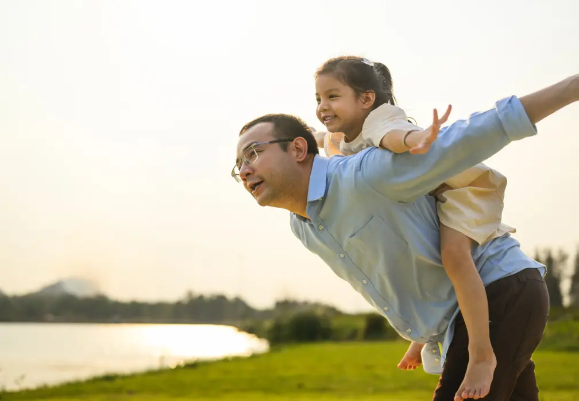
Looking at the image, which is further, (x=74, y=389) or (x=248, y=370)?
(x=248, y=370)

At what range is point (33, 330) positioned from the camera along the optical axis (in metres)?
31.8

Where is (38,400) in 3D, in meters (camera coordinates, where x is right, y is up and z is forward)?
(-4.14, -3.28, 10.55)

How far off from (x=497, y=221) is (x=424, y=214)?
28 centimetres

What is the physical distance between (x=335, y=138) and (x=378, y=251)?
2.79 feet

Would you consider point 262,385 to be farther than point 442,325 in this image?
Yes

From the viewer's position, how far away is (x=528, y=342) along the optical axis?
2324mm

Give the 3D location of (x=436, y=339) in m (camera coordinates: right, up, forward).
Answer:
(0.59, -0.56, 2.60)

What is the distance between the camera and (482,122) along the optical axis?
2010mm

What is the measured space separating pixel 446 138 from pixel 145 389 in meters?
10.4

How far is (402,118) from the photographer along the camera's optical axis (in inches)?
98.7

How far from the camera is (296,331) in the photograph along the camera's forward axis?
2728cm

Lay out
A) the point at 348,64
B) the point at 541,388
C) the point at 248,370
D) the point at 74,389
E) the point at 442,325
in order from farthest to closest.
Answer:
the point at 248,370 → the point at 74,389 → the point at 541,388 → the point at 348,64 → the point at 442,325

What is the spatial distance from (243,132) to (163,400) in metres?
7.44

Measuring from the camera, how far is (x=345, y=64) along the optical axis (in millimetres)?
2939

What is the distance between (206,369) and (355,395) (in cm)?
672

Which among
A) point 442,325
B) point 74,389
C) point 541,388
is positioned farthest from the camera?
point 74,389

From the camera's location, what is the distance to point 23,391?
11914 millimetres

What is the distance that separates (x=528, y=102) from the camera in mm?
1968

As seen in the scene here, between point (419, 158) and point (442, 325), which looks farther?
point (442, 325)

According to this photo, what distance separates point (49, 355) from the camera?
1994 cm

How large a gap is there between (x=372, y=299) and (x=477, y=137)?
0.81m

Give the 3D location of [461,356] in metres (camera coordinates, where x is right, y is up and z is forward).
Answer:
(0.63, -0.58, 2.36)
